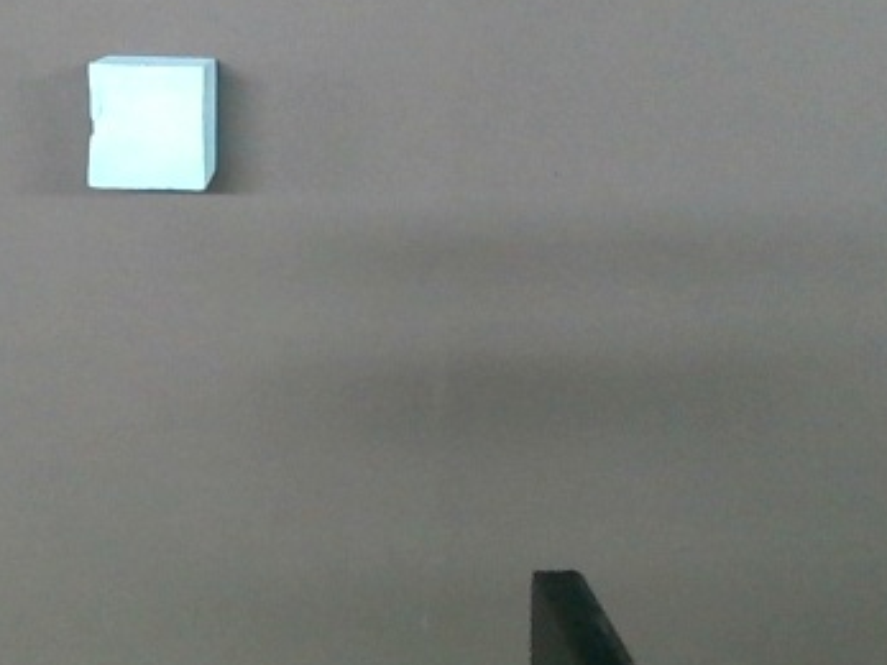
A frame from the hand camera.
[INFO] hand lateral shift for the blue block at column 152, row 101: 6.7 cm left
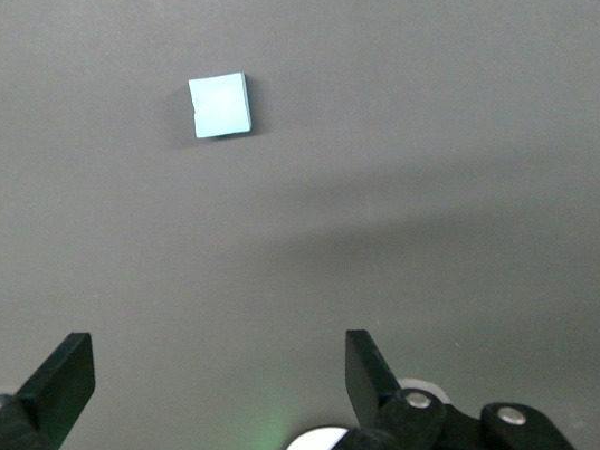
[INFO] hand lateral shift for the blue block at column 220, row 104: 1.9 cm left
